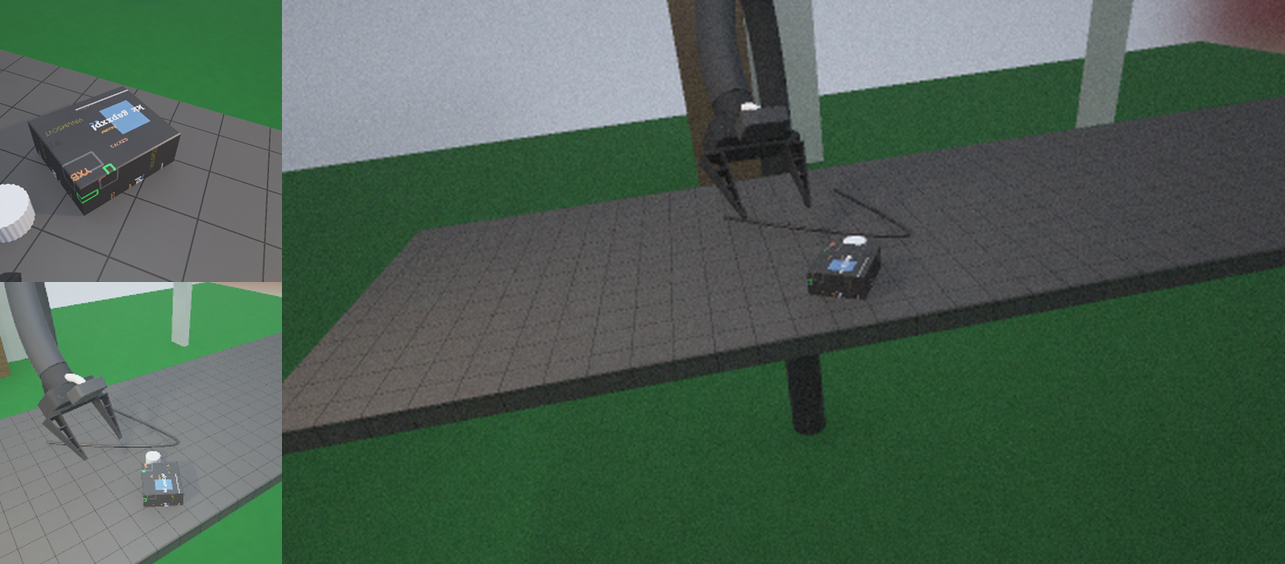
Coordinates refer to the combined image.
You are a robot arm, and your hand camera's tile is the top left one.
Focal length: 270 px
Identify the one closer to the camera: the box @ (103, 146) or the cap @ (4, 212).
the cap
Identify the one closer to the camera: pixel (55, 193) or pixel (212, 111).
pixel (55, 193)
distance from pixel (176, 178) to pixel (250, 193) (cm)? Round it. Write numbers in words.
five centimetres
Tell me how far into the scene pixel (207, 196) sits, measured from the camera. I need it in cm. Round it. Write numbers in words.
nineteen centimetres
If you measured straight from the box @ (103, 146) to the cap @ (4, 212) with a ruler, what would you get (cm)? Round it. Write numbers in words.
seven centimetres
How far off is pixel (120, 221) from whoever took this picture (cm)? Round it. Write numbers in words.
seventeen centimetres
Tell which is farther away: pixel (176, 178) or pixel (10, 225).
pixel (176, 178)
